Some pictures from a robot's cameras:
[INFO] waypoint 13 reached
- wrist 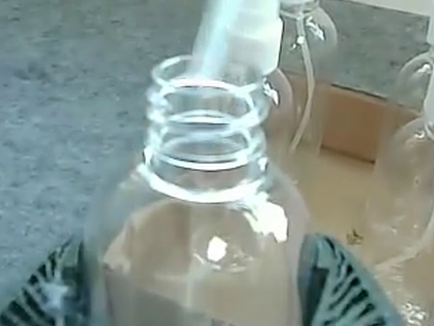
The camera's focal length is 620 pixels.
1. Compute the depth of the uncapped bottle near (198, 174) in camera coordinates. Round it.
Approximately 10 cm.
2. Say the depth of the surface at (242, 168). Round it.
I'd say 10 cm.
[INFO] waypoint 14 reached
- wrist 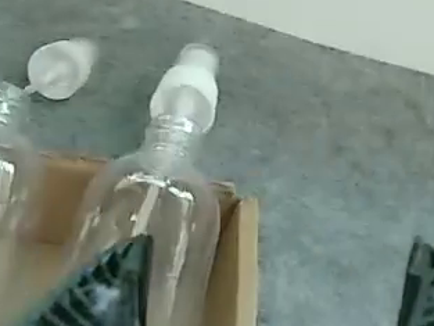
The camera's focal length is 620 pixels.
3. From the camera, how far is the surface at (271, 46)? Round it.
Depth: 35 cm.
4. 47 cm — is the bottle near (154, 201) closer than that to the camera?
Yes.
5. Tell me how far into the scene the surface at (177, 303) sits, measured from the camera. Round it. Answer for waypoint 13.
10 cm or so.
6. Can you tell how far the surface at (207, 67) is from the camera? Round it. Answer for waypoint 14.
Roughly 31 cm from the viewpoint.
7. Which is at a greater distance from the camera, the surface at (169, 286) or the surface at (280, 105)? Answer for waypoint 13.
The surface at (280, 105), I'd say.
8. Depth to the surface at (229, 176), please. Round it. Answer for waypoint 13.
It's roughly 10 cm from the lens.
